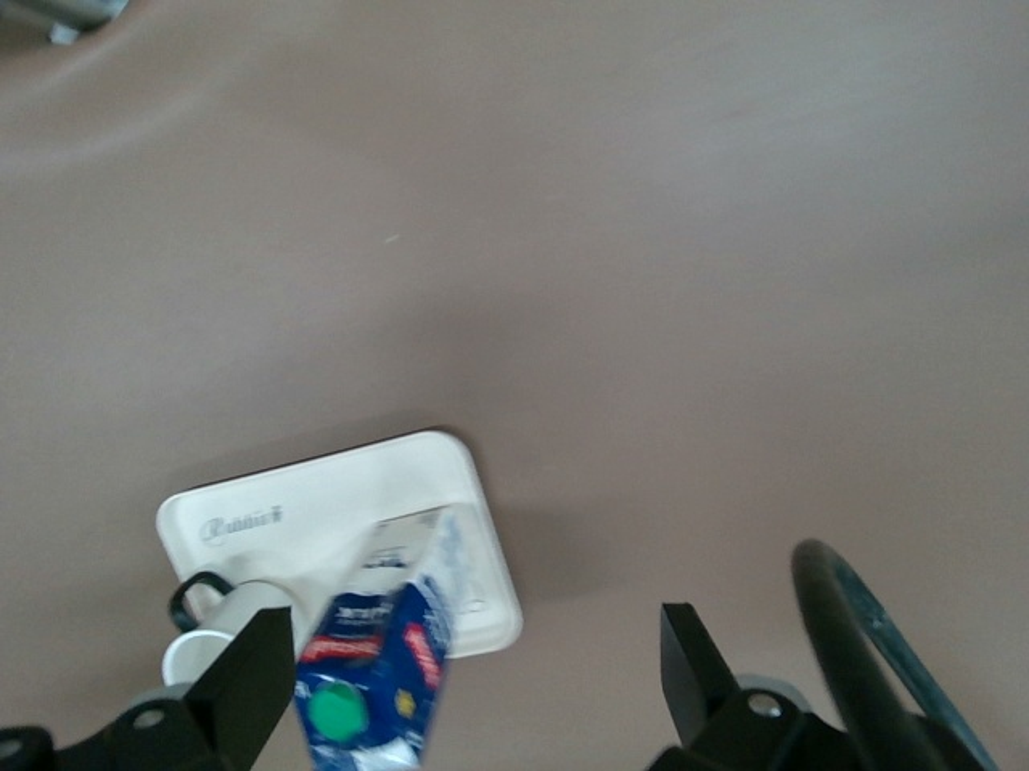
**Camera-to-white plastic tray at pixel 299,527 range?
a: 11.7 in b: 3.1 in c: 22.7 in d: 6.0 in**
c

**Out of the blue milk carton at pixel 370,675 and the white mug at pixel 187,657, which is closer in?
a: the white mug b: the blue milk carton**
b

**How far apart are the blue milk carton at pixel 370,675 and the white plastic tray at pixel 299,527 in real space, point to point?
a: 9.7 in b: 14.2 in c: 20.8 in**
a

